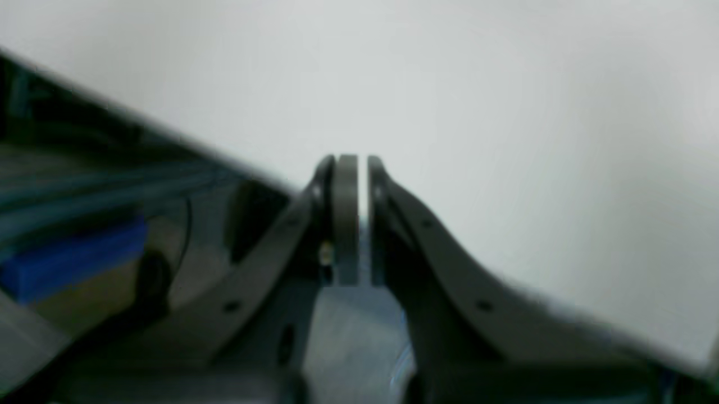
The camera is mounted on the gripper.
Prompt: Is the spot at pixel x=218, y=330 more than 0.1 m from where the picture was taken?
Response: Nope.

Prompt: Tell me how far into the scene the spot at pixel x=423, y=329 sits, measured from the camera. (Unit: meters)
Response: 0.075 m.

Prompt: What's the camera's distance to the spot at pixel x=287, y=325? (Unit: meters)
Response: 0.072 m.

